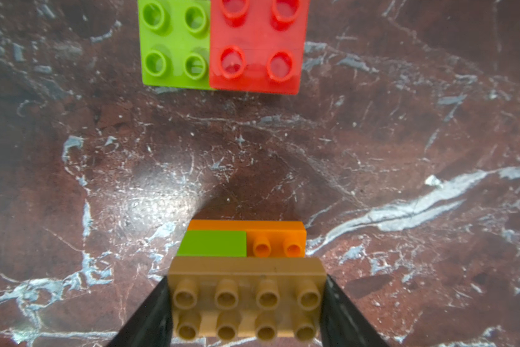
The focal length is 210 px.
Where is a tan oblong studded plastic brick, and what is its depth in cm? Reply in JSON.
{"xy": [259, 297], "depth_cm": 8.1}
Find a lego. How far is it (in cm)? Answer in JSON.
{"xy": [259, 11], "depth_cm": 6.8}
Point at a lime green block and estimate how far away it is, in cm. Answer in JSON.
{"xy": [173, 19], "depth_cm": 8.5}
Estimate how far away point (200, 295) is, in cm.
8.4
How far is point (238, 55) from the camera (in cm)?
7.0
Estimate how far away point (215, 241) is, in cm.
10.3
